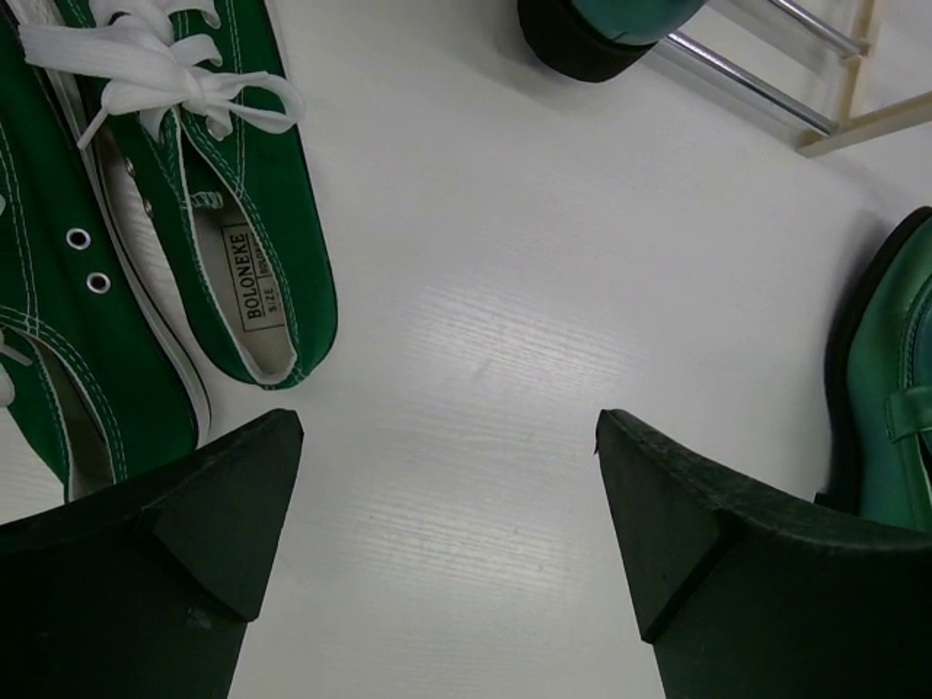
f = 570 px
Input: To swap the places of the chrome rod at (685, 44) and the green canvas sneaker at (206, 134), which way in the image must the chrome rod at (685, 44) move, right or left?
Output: left
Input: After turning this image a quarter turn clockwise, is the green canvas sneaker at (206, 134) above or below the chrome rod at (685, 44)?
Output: above
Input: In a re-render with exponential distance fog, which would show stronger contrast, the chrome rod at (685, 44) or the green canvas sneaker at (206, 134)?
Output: the green canvas sneaker
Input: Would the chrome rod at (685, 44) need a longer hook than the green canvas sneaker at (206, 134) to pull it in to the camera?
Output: yes
